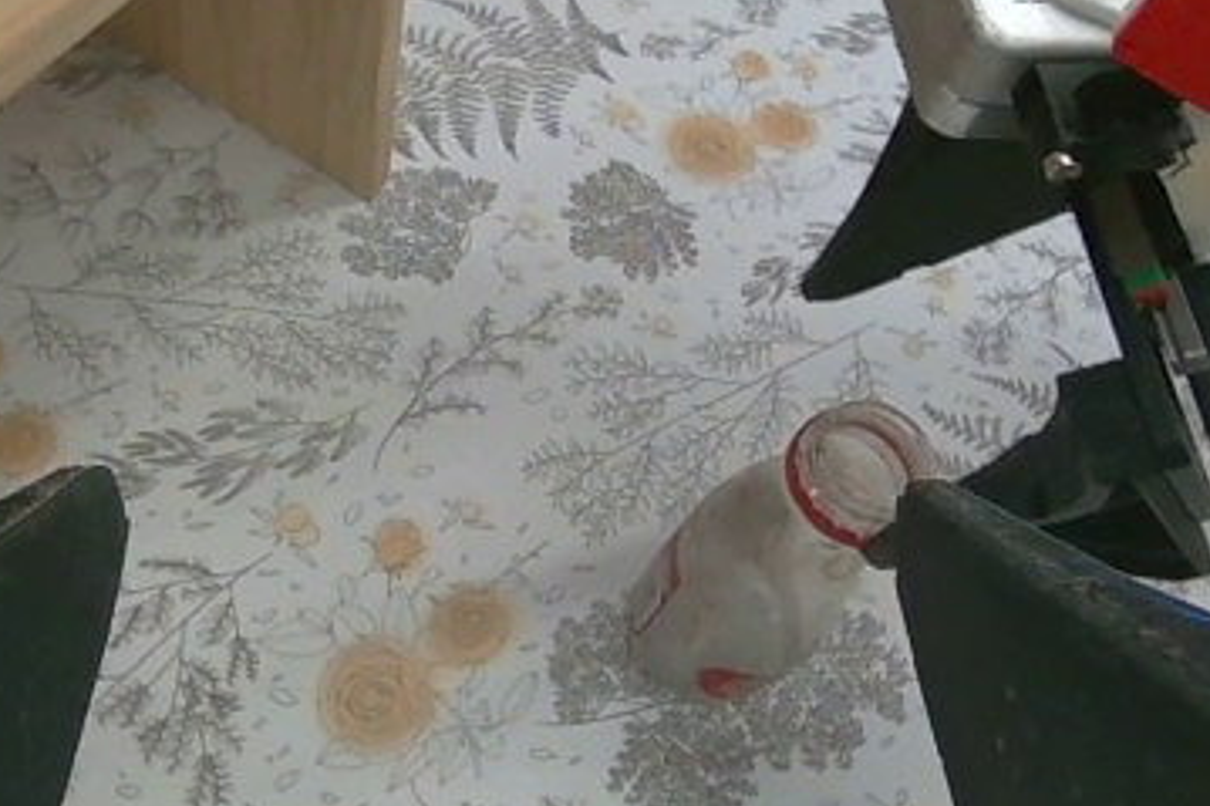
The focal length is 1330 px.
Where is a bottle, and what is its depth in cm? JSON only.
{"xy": [756, 578], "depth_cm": 38.2}
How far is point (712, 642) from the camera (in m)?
0.412
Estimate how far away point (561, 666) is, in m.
0.463
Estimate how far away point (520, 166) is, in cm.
57.5
